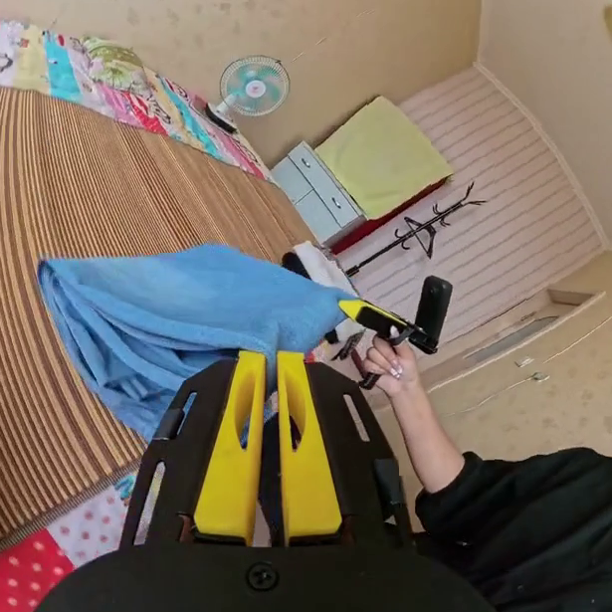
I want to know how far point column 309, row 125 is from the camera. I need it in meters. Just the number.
2.3
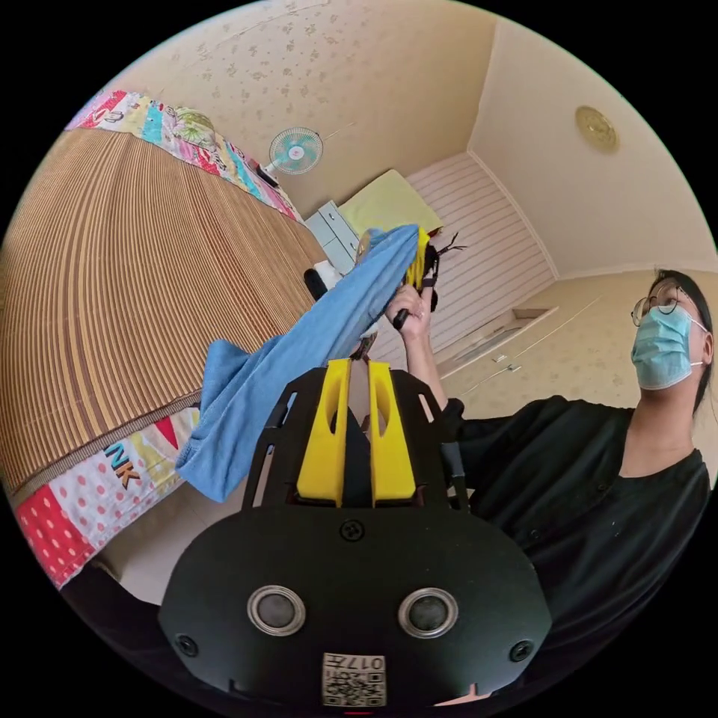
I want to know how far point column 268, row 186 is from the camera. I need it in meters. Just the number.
1.0
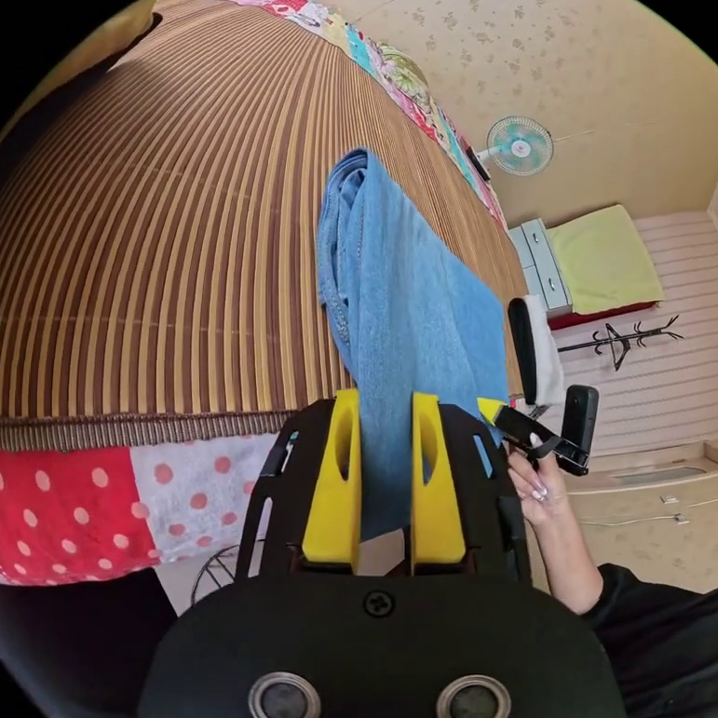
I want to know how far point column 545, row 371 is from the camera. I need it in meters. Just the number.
0.8
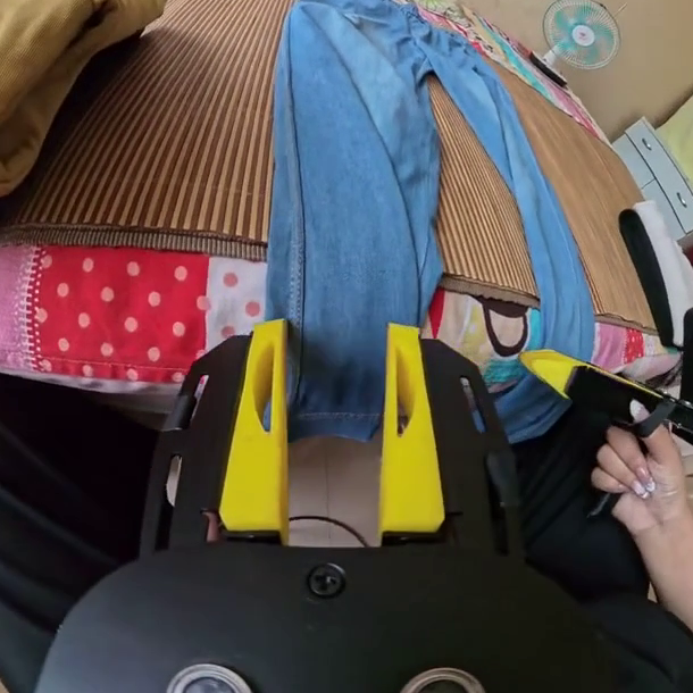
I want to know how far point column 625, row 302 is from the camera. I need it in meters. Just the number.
0.5
